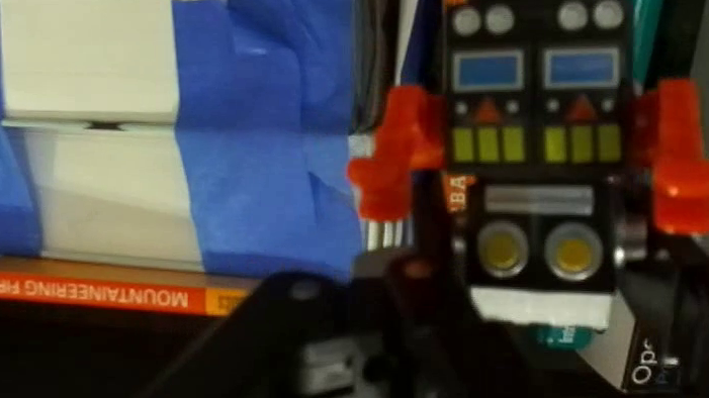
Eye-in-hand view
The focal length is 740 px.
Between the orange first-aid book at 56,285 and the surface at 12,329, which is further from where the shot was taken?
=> Of the surface at 12,329 and the orange first-aid book at 56,285, the more remote from the camera is the surface at 12,329.
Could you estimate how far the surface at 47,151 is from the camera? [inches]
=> Looking through the camera, the surface at 47,151 is about 11.4 in away.
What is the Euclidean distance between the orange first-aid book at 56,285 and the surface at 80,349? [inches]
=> The real-world distance between the orange first-aid book at 56,285 and the surface at 80,349 is approximately 10.0 in.
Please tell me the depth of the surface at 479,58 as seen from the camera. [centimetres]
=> The depth of the surface at 479,58 is 12.6 cm.
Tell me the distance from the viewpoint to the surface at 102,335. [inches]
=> The surface at 102,335 is at a depth of 21.1 in.
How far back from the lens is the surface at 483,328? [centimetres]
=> The estimated depth of the surface at 483,328 from the camera is 10.2 cm.
